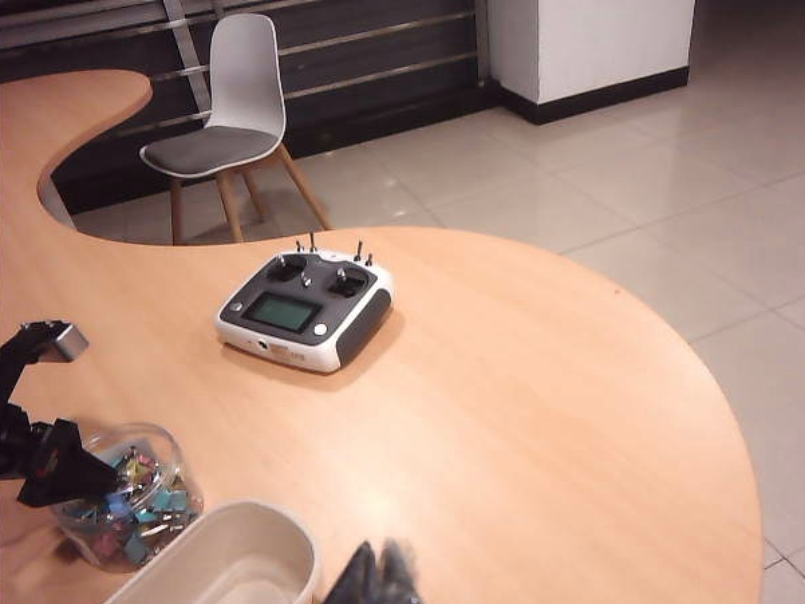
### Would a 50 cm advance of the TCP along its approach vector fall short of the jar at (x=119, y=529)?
no

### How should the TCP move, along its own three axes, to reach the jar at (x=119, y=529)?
left 0.227 m, down 0.290 m, forward 0.240 m

